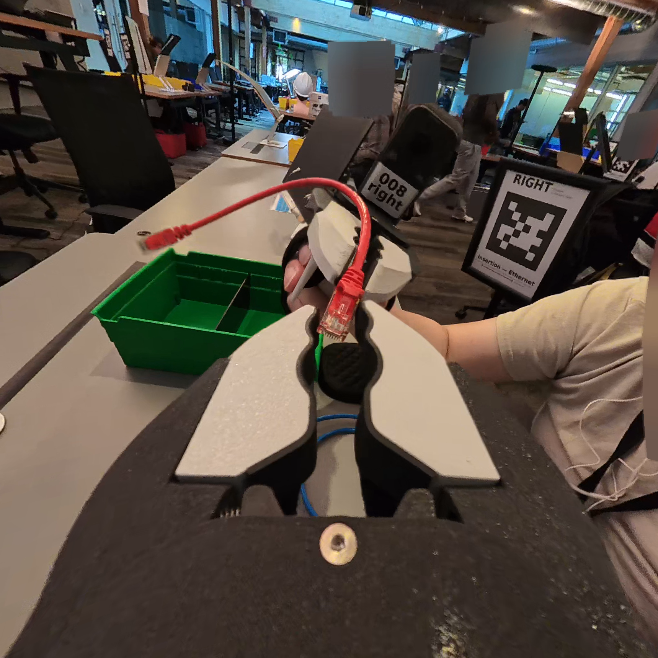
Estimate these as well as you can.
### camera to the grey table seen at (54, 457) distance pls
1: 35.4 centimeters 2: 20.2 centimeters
1: 35.4 centimeters

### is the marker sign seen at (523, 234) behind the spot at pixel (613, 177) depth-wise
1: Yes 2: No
2: No

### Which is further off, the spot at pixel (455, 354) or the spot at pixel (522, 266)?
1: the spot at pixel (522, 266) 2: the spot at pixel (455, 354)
1: the spot at pixel (522, 266)

